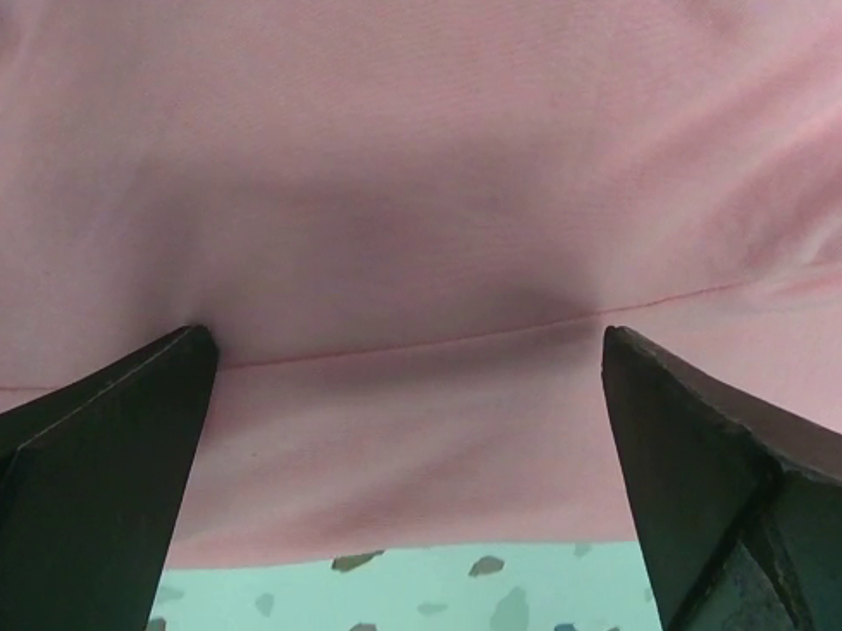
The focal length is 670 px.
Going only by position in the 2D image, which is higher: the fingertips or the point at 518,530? The fingertips
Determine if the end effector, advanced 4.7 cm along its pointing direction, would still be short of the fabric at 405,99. No
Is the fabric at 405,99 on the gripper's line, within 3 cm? No
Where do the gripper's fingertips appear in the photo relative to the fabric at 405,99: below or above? Below
